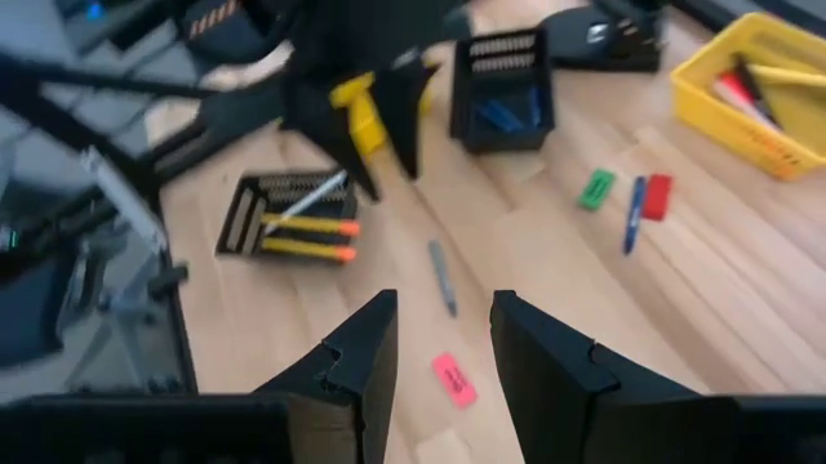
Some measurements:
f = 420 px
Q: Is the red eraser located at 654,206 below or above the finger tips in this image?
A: Above.
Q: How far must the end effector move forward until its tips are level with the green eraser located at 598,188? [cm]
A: Roughly 33.3cm.
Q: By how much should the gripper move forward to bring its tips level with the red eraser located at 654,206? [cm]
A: Roughly 30.2cm.
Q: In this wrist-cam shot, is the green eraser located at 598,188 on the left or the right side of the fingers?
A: Right.
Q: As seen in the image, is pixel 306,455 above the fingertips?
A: No.
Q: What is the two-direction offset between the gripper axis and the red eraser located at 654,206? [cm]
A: Right 23.3cm, down 6.4cm.
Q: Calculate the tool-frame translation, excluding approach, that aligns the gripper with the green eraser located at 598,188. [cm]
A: Right 18.8cm, down 5.3cm.
